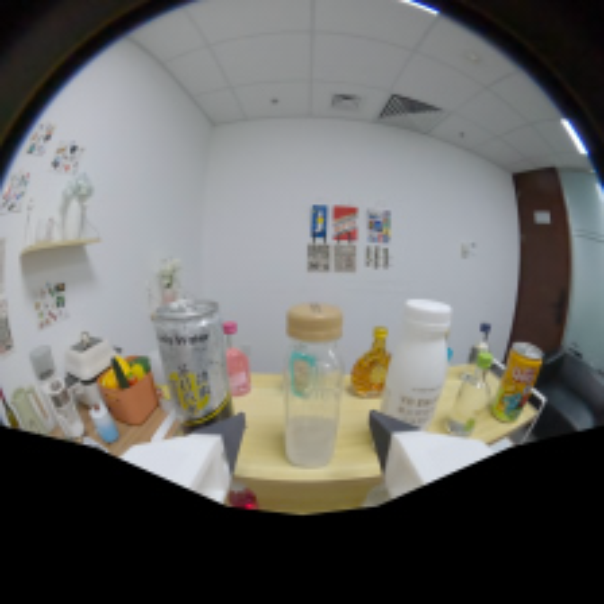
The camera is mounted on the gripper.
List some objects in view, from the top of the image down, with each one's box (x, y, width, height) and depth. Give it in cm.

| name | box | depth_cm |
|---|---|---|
| white plastic bottle | [380, 299, 73, 130] | 15.6 |
| silver beverage can | [154, 299, 78, 130] | 14.7 |
| clear bottle with tan lid | [283, 302, 62, 164] | 15.4 |
| pink bottle | [224, 321, 27, 75] | 28.3 |
| amber glass bottle | [351, 326, 40, 70] | 28.1 |
| clear bottle with green cap | [448, 351, 45, 86] | 17.5 |
| orange basket | [97, 372, 62, 54] | 52.4 |

